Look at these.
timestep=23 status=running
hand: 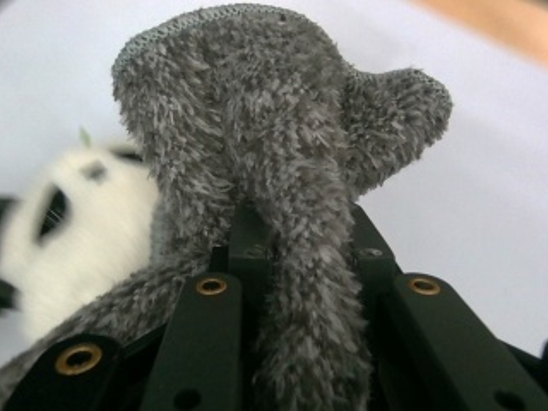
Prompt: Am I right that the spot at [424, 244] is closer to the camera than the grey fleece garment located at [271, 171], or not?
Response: No.

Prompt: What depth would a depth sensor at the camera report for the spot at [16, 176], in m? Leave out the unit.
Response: 0.278

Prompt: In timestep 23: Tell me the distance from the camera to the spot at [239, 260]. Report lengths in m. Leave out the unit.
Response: 0.078

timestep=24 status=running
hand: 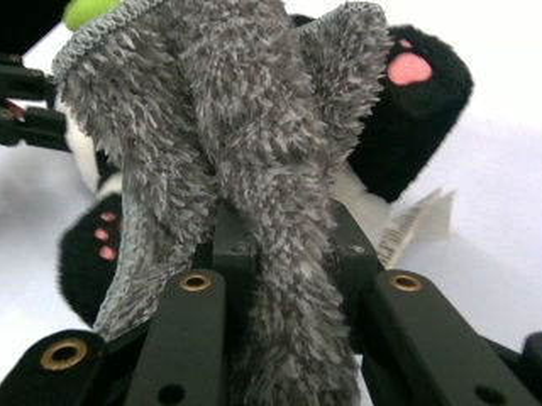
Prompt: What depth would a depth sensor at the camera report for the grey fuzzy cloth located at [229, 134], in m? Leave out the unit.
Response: 0.091

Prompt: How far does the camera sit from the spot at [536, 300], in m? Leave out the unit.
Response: 0.178

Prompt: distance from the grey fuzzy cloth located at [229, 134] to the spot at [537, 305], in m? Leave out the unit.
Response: 0.172

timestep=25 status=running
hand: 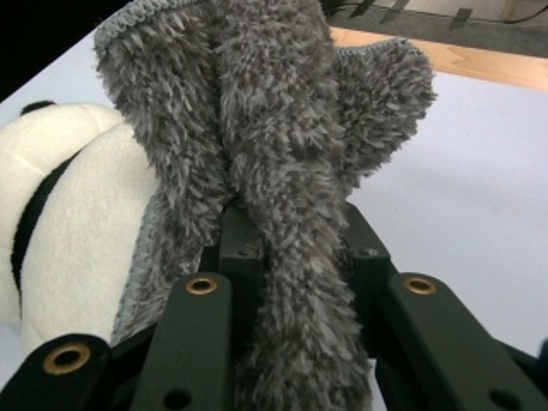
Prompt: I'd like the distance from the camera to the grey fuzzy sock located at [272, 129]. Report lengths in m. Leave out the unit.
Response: 0.087

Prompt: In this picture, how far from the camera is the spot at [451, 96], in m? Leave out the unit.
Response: 0.304

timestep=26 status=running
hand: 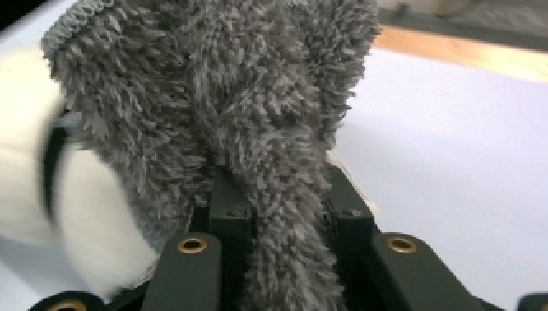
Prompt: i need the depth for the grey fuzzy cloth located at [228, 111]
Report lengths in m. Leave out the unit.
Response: 0.087

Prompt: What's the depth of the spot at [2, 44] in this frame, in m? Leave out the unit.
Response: 0.442

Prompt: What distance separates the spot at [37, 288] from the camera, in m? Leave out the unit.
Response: 0.231

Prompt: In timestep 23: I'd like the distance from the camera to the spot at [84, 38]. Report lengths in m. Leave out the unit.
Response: 0.307

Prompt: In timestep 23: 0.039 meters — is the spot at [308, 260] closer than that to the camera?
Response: No.

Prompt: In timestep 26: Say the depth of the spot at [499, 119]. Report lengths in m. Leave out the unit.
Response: 0.281

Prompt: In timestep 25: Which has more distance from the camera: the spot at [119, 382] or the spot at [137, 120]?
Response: spot at [137, 120]

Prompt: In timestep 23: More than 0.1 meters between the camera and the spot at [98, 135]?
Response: Yes.

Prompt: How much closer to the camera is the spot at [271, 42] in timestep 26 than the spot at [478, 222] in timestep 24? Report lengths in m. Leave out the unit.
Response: 0.114

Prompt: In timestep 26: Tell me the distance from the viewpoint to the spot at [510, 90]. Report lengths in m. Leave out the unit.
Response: 0.297

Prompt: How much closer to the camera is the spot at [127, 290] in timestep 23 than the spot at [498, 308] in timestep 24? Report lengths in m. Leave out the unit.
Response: 0.089

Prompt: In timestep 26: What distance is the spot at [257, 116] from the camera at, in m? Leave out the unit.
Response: 0.084

